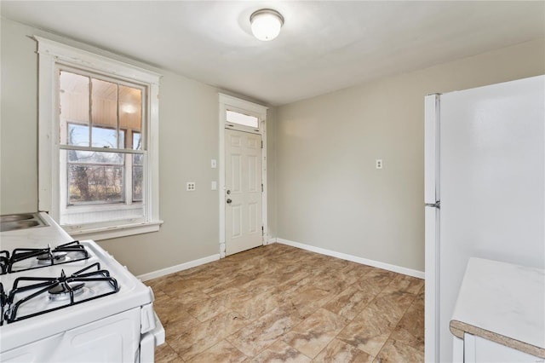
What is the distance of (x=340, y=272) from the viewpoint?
3217 millimetres

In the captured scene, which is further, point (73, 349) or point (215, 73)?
point (215, 73)

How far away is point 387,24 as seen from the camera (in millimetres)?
2135

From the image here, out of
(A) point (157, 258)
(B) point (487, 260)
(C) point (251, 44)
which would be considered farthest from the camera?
(A) point (157, 258)

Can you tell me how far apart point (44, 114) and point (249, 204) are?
9.06 ft

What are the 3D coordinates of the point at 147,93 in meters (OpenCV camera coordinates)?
(-1.50, -1.06, 2.96)

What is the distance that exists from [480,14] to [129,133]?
11.7ft

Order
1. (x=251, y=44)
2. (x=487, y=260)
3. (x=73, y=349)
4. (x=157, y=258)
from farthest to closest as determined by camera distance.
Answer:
(x=157, y=258)
(x=251, y=44)
(x=487, y=260)
(x=73, y=349)

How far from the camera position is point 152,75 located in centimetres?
293

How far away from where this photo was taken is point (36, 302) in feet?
2.23

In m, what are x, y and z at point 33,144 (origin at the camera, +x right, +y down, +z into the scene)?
(-2.13, -0.33, 2.20)

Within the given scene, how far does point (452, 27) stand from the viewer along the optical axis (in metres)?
2.19

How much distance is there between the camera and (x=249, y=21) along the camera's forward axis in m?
2.07

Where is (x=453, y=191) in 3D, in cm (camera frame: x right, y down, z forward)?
(98, 5, 133)

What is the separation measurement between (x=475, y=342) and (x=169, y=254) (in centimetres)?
312

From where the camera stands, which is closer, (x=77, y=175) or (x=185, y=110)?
(x=77, y=175)

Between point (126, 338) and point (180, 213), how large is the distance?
2666 mm

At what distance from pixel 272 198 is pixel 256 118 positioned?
148cm

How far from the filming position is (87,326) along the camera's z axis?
25.4 inches

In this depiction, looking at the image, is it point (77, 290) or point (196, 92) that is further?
point (196, 92)

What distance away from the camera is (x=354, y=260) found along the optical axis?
3.61 meters

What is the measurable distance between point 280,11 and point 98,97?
208 cm

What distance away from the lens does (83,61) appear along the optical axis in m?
2.44
